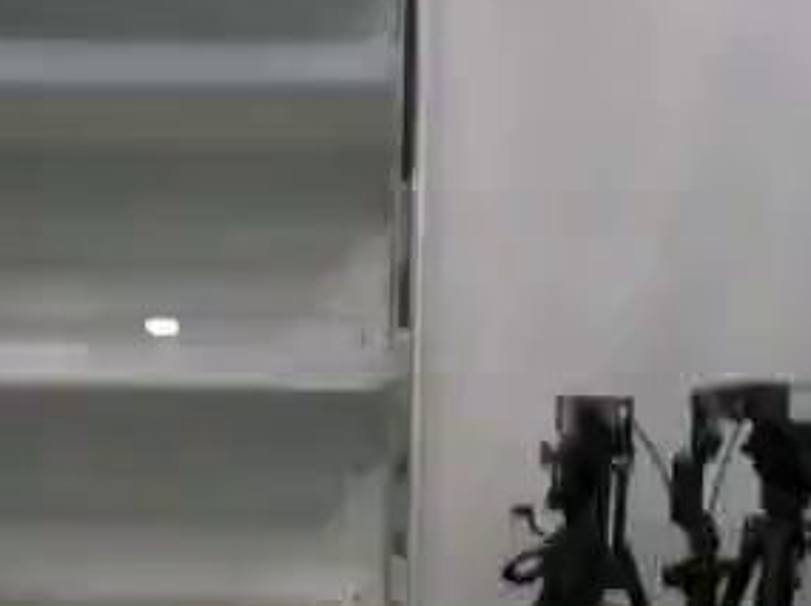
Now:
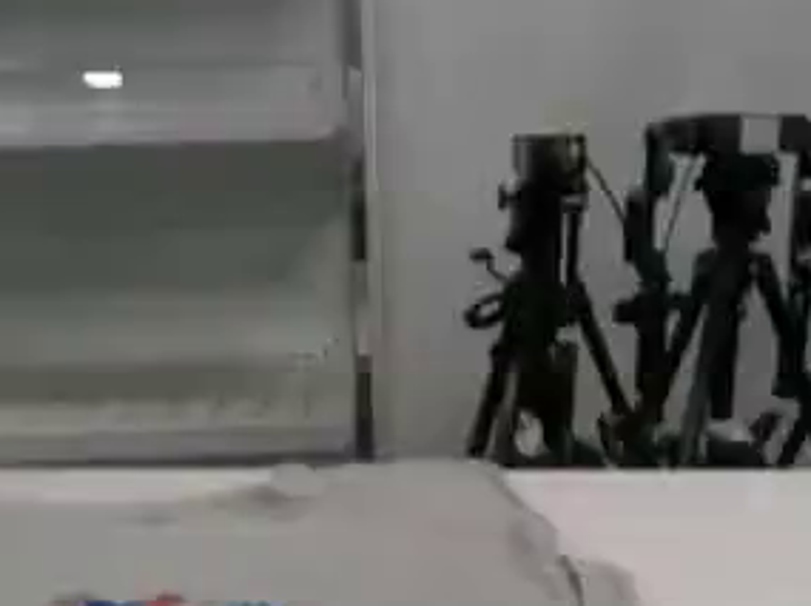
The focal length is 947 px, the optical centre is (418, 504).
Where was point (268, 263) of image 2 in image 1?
[305, 508]
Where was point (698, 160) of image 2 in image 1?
[745, 426]
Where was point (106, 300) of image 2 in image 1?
[137, 537]
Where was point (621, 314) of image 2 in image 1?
[669, 577]
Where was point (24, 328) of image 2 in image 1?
[50, 561]
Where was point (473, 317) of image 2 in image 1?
[512, 573]
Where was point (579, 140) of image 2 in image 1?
[627, 403]
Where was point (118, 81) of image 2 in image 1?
[175, 329]
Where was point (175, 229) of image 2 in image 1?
[214, 470]
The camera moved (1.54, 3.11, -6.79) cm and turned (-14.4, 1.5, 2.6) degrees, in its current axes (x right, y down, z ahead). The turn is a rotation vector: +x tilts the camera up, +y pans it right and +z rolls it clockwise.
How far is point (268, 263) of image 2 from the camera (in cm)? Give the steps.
Same point in image 1: (305, 508)
Lens distortion: small
Corrected for the turn = (305, 508) rotated by (14.4, -1.5, -2.6) degrees = (271, 271)
Shift in y = 271 - 263 = 8 px, too small to triangulate
Depth by eye ≈ 145.5 cm
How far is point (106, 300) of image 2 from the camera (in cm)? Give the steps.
Same point in image 1: (137, 537)
Lens distortion: small
Corrected for the turn = (137, 537) rotated by (14.4, -1.5, -2.6) degrees = (100, 309)
Shift in y = 309 - 300 = 9 px, too small to triangulate
Depth by eye ≈ 146.5 cm
